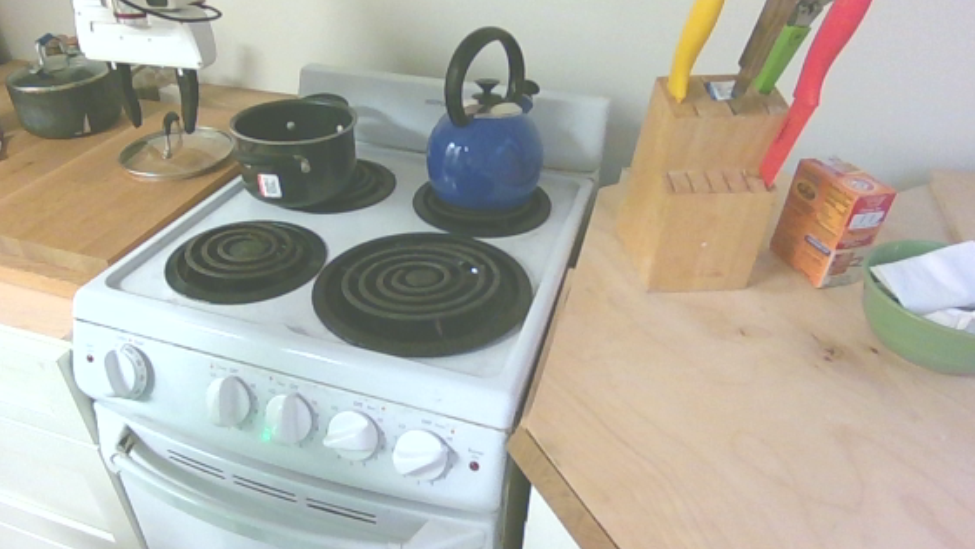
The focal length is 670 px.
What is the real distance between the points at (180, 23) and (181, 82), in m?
0.09
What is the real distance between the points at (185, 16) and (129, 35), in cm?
10.2
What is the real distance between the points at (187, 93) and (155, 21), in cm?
9.7
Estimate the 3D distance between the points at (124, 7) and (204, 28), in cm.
9.8
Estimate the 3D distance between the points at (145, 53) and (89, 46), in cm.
9.0
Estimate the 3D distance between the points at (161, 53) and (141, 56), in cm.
3.3
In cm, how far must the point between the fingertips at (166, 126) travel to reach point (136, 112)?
4.5
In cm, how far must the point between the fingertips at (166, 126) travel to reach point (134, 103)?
5.2
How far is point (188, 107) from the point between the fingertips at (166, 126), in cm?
6.5
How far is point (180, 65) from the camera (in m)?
0.90
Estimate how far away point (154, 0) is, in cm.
83.7
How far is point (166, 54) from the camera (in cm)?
89.2
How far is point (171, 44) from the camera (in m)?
0.88
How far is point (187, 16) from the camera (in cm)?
84.9
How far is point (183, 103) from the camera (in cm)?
93.4
